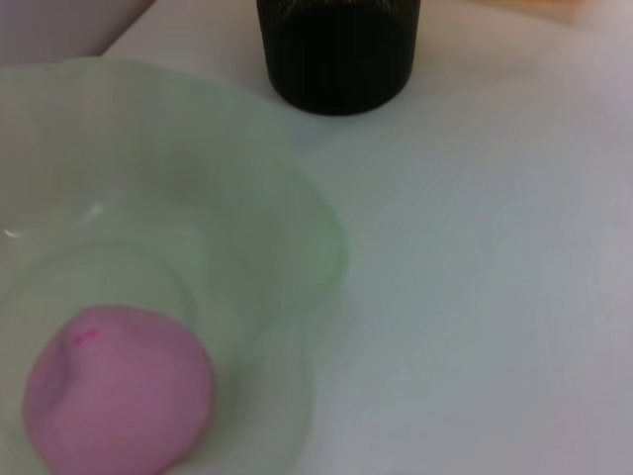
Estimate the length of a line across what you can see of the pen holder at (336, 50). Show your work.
Physical size ≈ 7.7 cm
Edges: (265, 57), (413, 57)
Apparent size = 413 - 265 = 148 px
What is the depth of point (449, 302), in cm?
25.7
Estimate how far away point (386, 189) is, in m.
0.289
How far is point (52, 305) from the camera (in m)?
0.268
